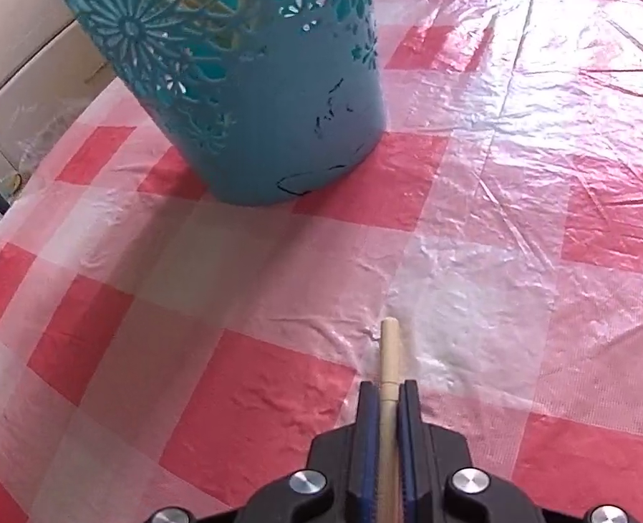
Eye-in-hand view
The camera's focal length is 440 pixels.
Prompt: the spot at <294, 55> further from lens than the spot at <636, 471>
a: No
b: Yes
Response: b

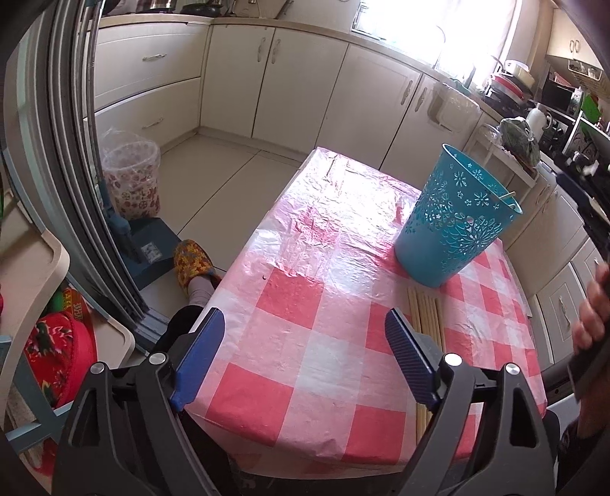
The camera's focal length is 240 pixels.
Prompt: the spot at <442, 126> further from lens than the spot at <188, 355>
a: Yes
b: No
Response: a

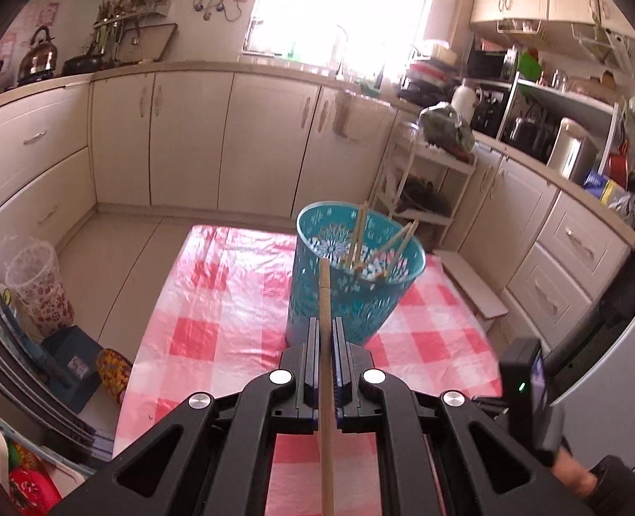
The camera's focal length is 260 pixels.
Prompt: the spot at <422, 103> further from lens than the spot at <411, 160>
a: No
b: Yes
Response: b

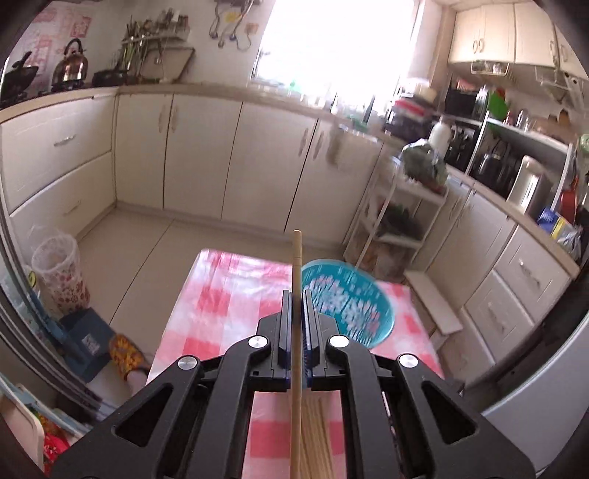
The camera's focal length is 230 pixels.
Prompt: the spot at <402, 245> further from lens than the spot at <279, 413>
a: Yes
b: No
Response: a

